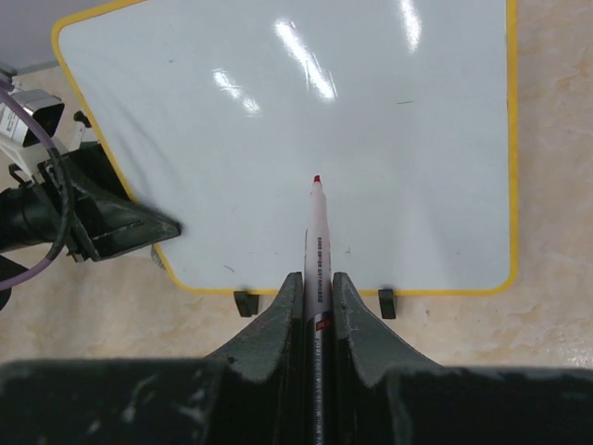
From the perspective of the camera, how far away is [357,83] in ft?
0.900

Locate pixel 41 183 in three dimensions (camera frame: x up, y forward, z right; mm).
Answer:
(35, 379, -228)

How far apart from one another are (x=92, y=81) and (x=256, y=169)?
0.157 metres

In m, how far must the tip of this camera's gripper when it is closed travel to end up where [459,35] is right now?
0.185

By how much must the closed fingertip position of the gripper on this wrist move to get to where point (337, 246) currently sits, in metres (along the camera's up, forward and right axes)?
(0.001, 0.206, 0.027)

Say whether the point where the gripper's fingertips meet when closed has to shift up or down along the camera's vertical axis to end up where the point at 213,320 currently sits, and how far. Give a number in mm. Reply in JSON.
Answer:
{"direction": "down", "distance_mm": 89}

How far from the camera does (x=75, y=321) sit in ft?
1.795

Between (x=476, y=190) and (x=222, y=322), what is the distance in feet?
1.001

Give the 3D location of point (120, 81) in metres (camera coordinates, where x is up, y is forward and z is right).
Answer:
(0.116, 0.341, -0.143)

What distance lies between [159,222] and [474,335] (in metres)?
0.314

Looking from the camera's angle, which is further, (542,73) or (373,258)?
(542,73)

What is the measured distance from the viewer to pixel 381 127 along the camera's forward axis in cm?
28.4

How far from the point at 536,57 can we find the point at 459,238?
0.227 m

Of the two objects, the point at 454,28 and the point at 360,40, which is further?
the point at 360,40

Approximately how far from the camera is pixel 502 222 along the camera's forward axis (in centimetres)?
28.9

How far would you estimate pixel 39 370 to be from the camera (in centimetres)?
3.5

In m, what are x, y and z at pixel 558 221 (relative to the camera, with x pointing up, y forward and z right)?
(0.001, 0.339, 0.236)

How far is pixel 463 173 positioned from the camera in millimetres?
280

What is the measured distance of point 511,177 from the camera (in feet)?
0.886

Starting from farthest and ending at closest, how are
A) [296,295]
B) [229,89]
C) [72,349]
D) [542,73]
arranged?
[72,349] → [542,73] → [229,89] → [296,295]

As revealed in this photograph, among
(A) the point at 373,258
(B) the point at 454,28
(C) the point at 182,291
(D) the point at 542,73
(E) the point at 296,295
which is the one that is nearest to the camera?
(E) the point at 296,295

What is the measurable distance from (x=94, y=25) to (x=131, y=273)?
0.305 metres

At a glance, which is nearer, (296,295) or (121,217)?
(296,295)

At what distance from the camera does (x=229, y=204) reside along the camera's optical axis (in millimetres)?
372

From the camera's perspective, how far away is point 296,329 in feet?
0.294

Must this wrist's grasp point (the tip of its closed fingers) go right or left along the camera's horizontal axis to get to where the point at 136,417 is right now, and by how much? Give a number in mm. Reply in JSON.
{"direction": "left", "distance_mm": 22}

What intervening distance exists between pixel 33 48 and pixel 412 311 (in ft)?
2.491
